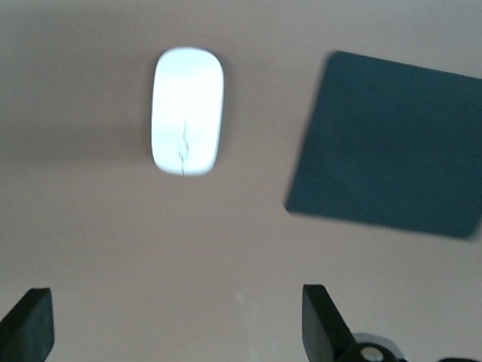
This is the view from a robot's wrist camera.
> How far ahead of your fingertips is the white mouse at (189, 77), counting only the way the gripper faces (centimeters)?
20.5
